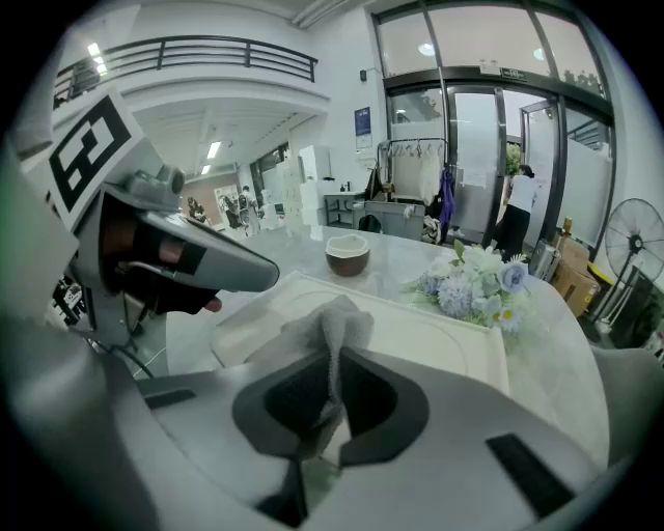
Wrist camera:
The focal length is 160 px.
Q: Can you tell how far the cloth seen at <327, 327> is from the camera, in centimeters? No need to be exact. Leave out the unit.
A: 10
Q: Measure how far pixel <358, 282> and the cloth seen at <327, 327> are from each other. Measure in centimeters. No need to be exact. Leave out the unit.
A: 22
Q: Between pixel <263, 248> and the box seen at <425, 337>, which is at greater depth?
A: pixel <263, 248>
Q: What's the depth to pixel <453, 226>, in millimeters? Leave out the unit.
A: 2036
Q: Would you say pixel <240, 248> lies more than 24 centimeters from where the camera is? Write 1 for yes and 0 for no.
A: 0
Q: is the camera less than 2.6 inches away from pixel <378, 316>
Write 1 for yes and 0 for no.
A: 0
